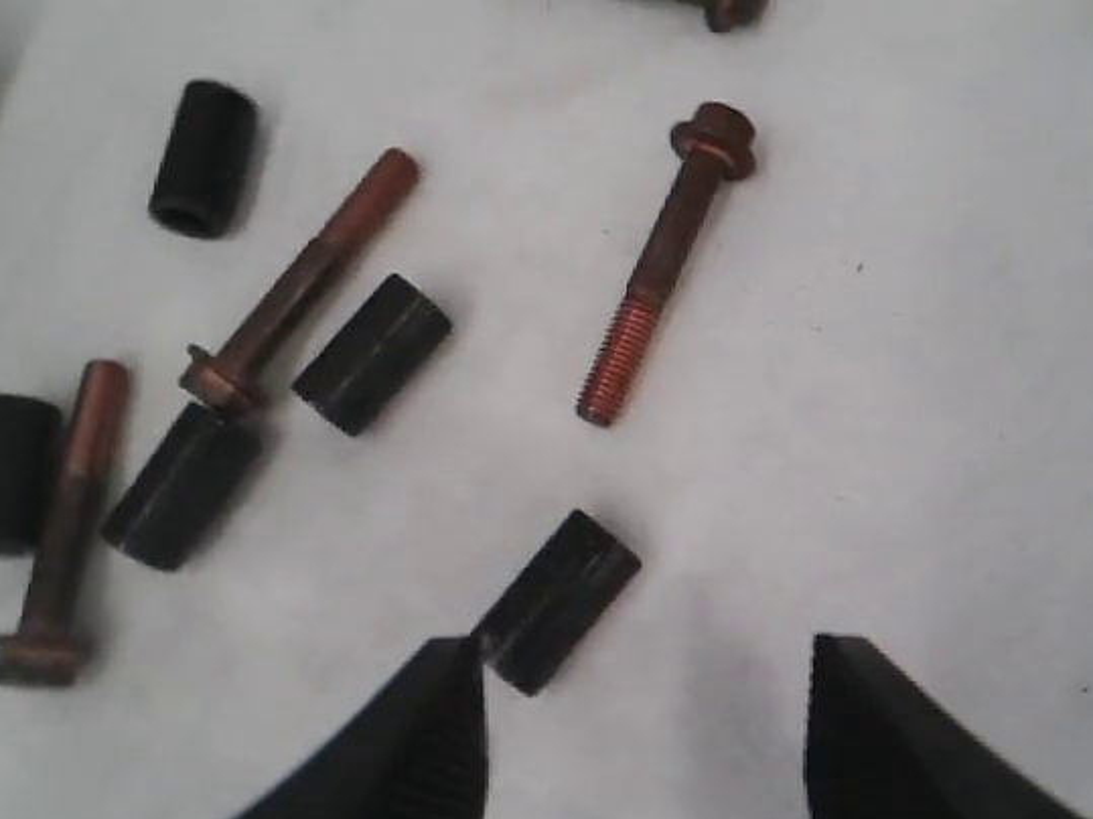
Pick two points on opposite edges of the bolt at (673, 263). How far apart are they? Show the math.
Actual size ≈ 7.1 cm
Opposite edges: (624, 406), (728, 106)
Size in the image = √((728 - 624)² + (406 - 106)²) = 318 px
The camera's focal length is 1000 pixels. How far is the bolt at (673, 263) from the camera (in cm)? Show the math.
Depth = focal length · actual size / size in the image = 1000 · 7.1 / 318 = 22.3 cm
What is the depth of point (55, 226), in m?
0.255
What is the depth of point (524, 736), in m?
0.199
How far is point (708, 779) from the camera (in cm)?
19.1
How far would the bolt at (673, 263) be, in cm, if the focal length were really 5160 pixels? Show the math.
Depth = focal length · actual size / size in the image = 5160 · 7.1 / 318 = 115.2 cm
